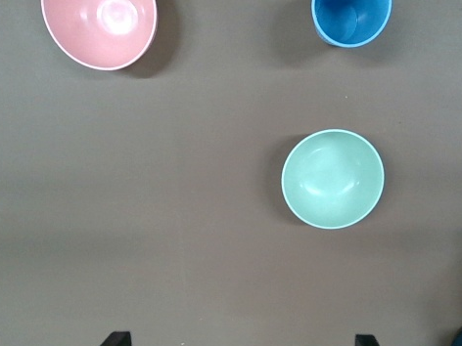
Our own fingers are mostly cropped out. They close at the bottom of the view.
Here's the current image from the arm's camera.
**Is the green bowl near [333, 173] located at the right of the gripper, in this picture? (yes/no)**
yes

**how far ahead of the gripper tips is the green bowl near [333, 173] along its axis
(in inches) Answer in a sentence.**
Moving straight along its axis, the tool tip reaches the level of the green bowl near [333, 173] after 15.4in.

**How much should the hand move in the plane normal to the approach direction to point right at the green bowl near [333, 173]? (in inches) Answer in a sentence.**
The in-plane displacement from the gripper axis to the green bowl near [333, 173] amounts to 4.1in right and 2.4in up.

